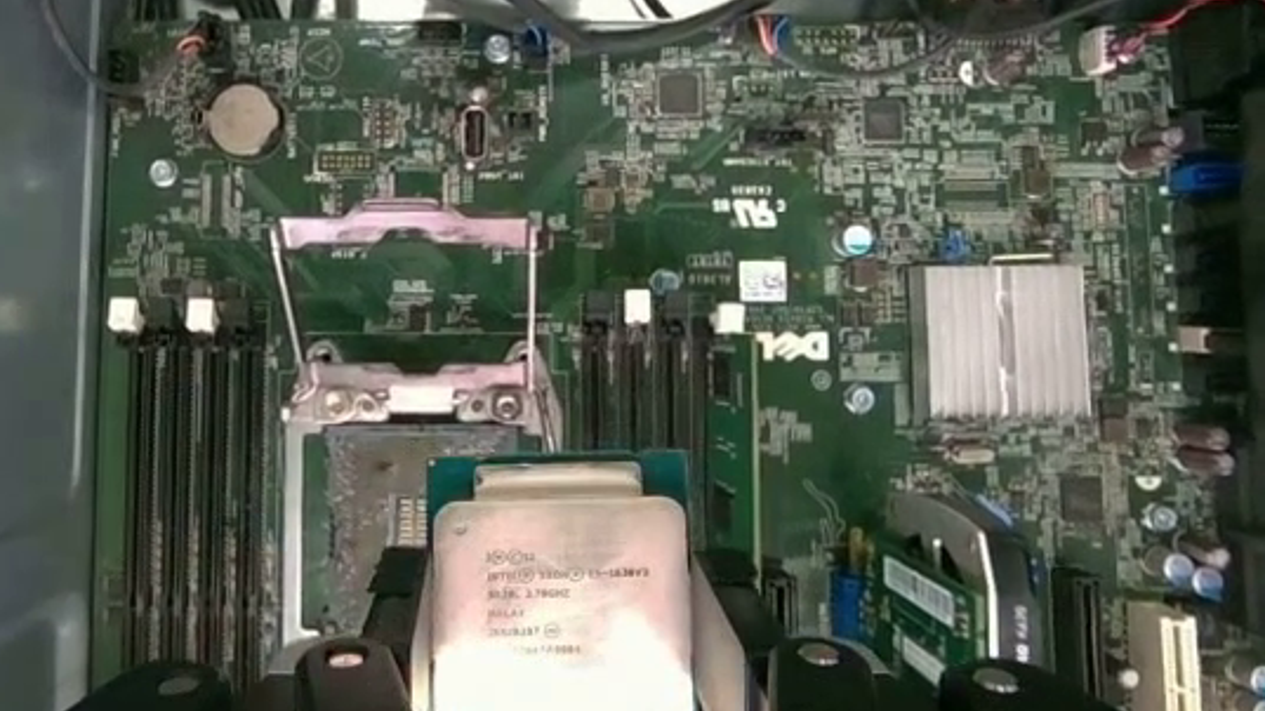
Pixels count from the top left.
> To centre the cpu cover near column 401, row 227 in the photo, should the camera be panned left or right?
left
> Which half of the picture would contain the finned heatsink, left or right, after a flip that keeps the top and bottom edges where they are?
left
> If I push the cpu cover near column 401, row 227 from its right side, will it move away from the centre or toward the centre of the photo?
away from the centre
